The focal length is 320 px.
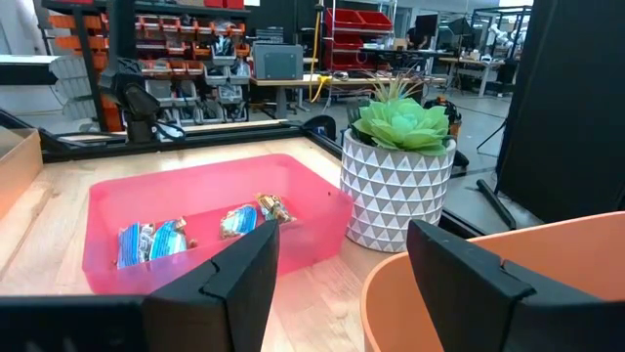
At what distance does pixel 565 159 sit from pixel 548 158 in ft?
0.44

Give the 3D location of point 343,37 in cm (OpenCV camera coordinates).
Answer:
(40.2, -197.2, 444.9)

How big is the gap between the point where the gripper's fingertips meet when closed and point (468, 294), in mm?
45

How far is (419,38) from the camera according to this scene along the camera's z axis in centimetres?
453.1

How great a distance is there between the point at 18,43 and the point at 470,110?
570.5cm

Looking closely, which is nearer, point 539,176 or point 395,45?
point 539,176

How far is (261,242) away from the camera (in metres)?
0.09

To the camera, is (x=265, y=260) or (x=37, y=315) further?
(x=265, y=260)

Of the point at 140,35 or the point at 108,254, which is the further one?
the point at 140,35

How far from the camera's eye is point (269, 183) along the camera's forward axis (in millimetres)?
476

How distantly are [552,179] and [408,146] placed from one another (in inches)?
84.14

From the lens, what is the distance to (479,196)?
2.45 meters

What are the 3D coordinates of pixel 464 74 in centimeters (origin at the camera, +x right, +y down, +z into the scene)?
(246.8, -168.8, 517.4)

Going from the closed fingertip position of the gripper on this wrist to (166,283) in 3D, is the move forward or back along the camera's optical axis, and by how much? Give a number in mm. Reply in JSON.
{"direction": "forward", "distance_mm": 149}

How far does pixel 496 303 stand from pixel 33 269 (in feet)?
1.40

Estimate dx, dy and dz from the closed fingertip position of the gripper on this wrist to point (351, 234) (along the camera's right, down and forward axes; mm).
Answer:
(34, 51, 277)

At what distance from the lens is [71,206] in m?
0.44

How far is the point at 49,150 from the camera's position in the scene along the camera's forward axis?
573mm

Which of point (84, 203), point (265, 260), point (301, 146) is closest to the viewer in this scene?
point (265, 260)

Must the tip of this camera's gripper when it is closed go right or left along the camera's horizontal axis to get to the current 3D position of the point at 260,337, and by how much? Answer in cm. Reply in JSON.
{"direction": "left", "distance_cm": 2.5}

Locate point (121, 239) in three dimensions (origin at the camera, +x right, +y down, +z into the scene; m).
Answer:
(-0.226, 0.072, 0.366)

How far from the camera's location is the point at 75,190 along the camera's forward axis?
488 mm

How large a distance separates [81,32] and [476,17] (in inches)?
208.64

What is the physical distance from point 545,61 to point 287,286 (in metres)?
2.46

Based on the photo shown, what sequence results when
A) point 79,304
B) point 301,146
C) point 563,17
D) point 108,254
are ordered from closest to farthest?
point 79,304 → point 108,254 → point 301,146 → point 563,17

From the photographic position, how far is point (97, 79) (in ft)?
7.17

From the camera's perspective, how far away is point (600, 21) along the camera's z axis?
1.66 metres
